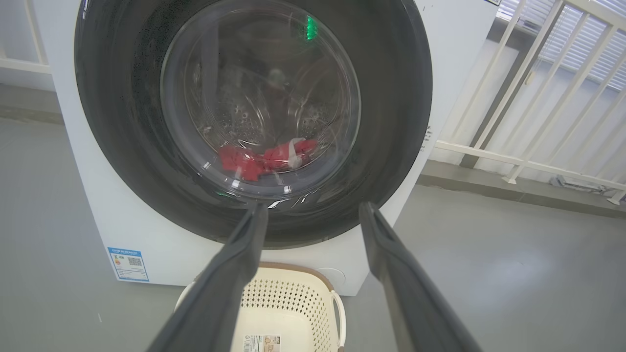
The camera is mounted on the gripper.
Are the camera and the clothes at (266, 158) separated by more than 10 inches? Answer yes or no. Yes
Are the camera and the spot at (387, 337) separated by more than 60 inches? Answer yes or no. No
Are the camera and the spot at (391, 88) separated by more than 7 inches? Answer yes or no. Yes
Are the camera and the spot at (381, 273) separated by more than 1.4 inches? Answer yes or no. Yes
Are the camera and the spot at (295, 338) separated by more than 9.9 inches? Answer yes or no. Yes
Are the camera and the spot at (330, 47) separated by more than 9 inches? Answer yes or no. Yes
